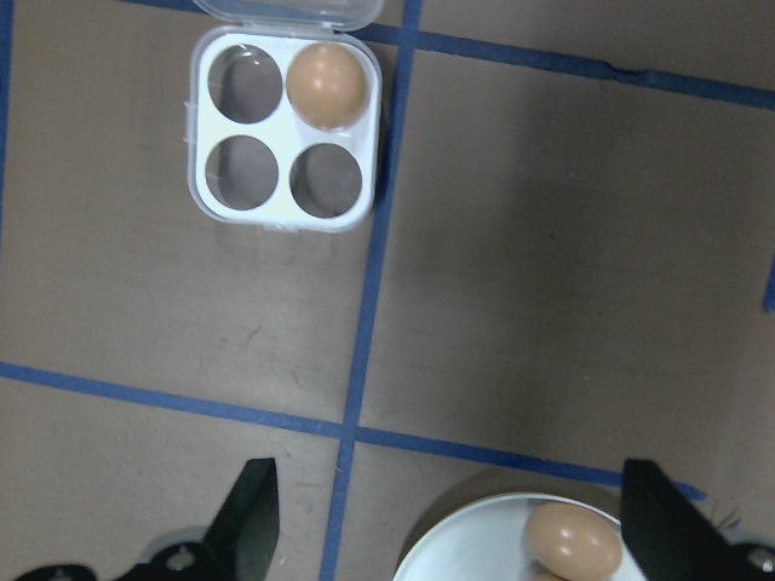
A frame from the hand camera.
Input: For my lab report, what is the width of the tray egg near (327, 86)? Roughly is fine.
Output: approximately 4 cm
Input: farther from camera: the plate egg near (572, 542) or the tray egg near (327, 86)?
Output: the plate egg
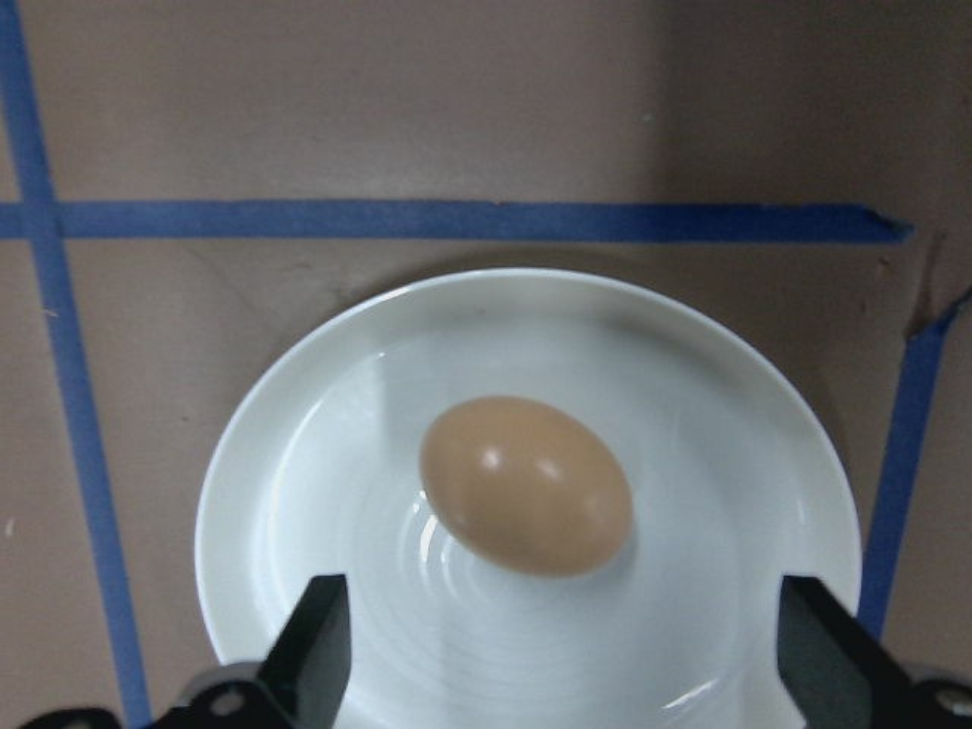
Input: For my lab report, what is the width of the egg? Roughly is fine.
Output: approximately 6 cm
